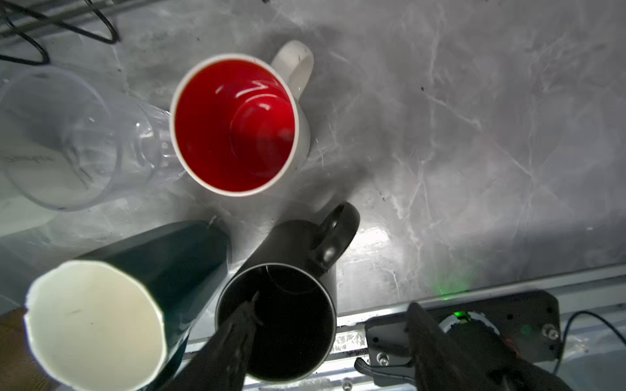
### Down or up in the picture: which way must the black mug seen at (x=296, y=341) go to end up at the red-inside mug seen at (x=238, y=120)?
Up.

### Horizontal direction for moving the handle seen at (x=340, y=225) to the red-inside mug seen at (x=238, y=120)? (left/right)
Left.

### what side of the black mug seen at (x=296, y=341) is the gripper on, horizontally speaking, in this image?
Right.

